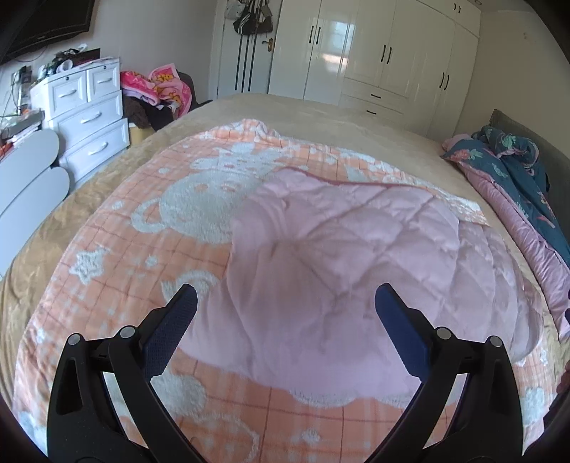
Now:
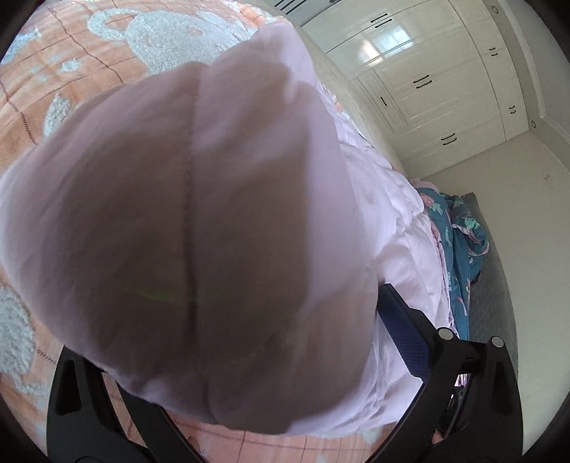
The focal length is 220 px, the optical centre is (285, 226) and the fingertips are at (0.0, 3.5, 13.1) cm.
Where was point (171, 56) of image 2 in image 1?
[202, 219]
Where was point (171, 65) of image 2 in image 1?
[207, 226]
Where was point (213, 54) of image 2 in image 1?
[224, 196]
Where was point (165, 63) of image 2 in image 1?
[203, 228]
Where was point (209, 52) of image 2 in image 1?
[221, 197]
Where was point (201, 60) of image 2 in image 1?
[220, 207]
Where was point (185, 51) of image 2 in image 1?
[207, 209]
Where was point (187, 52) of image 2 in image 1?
[209, 210]
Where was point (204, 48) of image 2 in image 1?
[216, 197]
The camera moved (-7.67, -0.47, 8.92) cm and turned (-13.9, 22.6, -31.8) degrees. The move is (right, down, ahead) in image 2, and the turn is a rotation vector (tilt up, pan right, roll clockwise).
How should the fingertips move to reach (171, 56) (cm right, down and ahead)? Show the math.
In image 1: (202, 219)
Lens distortion: too large to triangulate
Depth ≈ 14.5 cm
Right of the camera ≈ -11.2 cm
Down from the camera ≈ -16.9 cm
From the fingertips = (right, down, depth) - fingertips = (-11.2, -16.9, 14.5) - (0.0, 3.5, 13.1) = (-11.2, -20.4, 1.4) cm
Between the fingers? no
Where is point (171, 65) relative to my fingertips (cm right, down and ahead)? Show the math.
In image 1: (207, 226)
Lens distortion: too large to triangulate
Depth ≈ 14.3 cm
Right of the camera ≈ -10.7 cm
Down from the camera ≈ -15.1 cm
From the fingertips = (right, down, depth) - fingertips = (-10.7, -15.1, 14.3) - (0.0, 3.5, 13.1) = (-10.7, -18.6, 1.2) cm
Between the fingers? no
